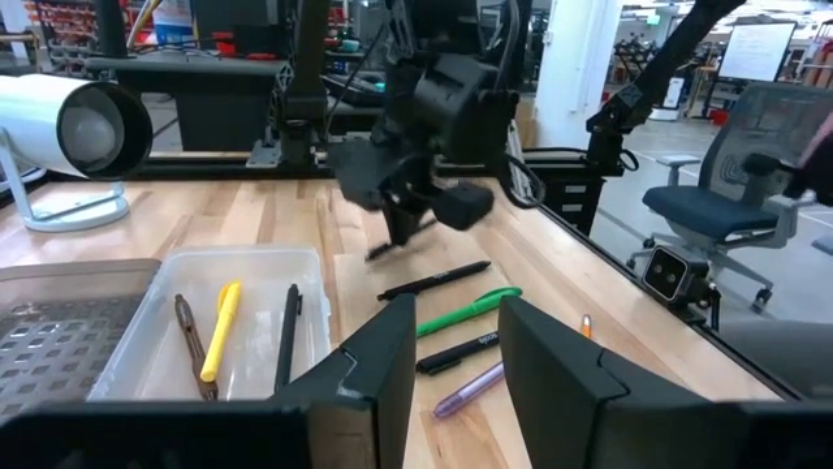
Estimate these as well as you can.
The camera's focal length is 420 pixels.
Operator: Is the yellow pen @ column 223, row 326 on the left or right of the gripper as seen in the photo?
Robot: left
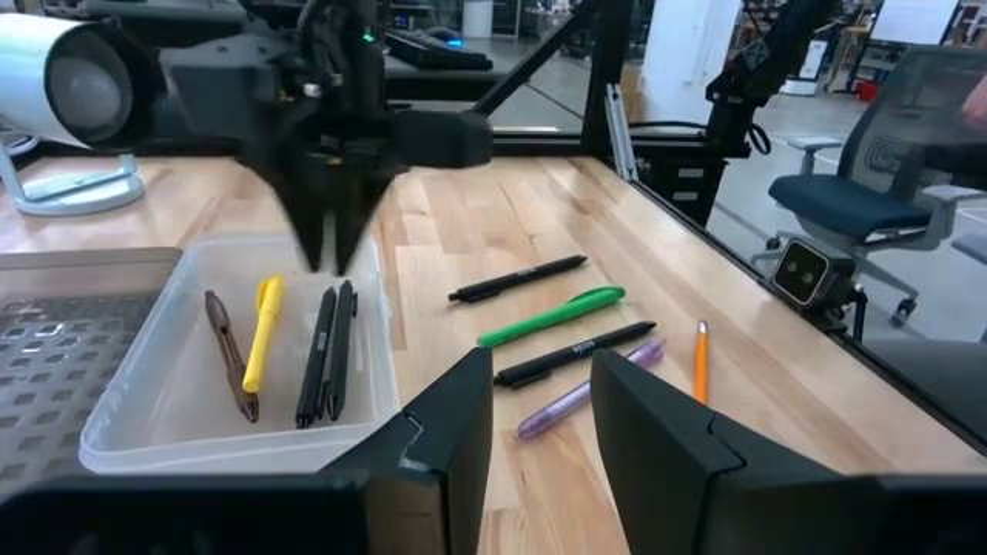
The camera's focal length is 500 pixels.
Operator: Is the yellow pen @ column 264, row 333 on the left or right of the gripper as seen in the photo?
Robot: left
